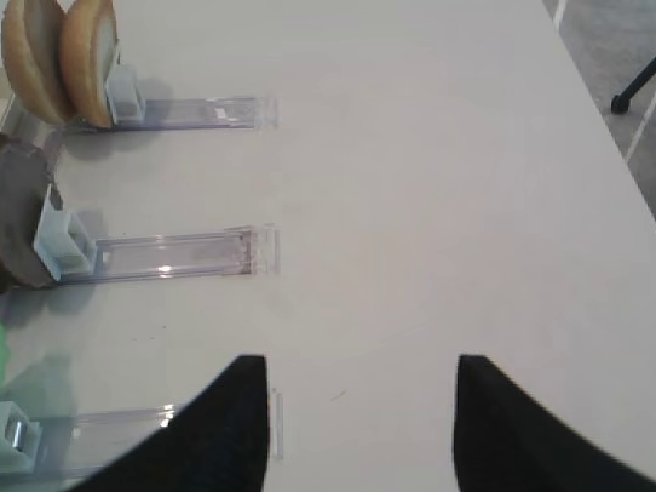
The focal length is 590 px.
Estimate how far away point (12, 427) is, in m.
0.263
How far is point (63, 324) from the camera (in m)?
0.323
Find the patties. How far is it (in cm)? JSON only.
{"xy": [10, 224], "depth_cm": 28.3}
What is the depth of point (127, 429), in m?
0.291
